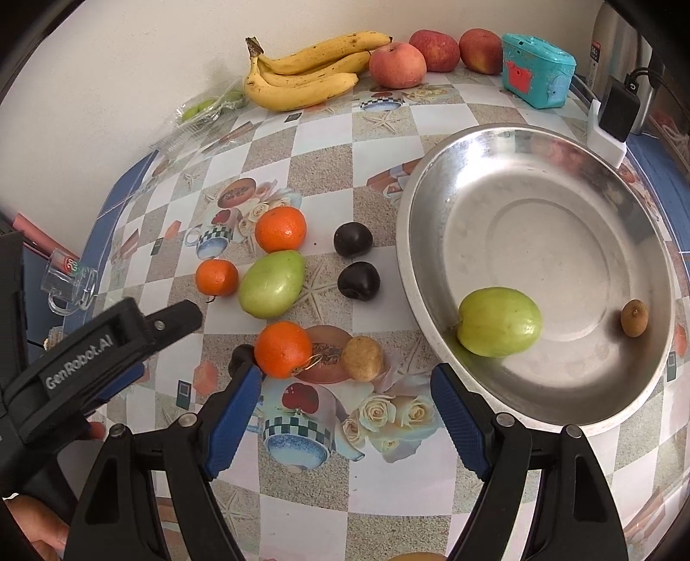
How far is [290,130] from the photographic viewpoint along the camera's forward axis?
10.58 inches

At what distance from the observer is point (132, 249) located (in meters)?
0.30

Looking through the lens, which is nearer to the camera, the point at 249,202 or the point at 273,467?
the point at 273,467

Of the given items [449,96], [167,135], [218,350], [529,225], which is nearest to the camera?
[529,225]

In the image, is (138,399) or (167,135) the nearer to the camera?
(138,399)

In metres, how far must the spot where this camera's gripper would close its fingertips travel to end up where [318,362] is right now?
0.05

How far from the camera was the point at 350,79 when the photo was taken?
252mm

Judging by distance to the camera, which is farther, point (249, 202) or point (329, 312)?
point (249, 202)

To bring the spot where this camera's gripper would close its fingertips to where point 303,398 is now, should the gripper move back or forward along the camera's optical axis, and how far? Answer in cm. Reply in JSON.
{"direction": "forward", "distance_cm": 3.6}

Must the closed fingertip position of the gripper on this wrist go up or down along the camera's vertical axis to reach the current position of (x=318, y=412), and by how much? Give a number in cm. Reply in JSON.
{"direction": "down", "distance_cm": 3.8}

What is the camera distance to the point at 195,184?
296 millimetres

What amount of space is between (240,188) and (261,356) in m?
0.20

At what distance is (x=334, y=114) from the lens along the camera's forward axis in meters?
0.26

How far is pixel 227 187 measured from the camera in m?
0.27

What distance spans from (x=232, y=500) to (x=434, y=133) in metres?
0.37

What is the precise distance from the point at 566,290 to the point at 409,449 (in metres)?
0.15

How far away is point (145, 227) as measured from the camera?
30.8 cm

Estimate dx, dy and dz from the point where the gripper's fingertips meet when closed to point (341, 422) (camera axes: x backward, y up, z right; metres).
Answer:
(-0.024, -0.042, -0.003)

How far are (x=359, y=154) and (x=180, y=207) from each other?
24.1 centimetres

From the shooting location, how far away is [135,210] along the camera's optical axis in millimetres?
334

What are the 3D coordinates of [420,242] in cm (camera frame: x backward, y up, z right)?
(-15.8, 3.4, 4.8)

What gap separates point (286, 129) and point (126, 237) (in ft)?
1.03

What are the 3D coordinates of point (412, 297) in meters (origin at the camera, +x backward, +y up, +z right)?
(-0.136, -0.001, 0.036)

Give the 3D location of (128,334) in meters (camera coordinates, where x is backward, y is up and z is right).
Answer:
(-0.078, -0.015, -0.085)

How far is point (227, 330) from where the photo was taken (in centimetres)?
20.2

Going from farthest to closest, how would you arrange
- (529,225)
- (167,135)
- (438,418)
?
(167,135), (529,225), (438,418)

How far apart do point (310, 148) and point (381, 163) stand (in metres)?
0.08
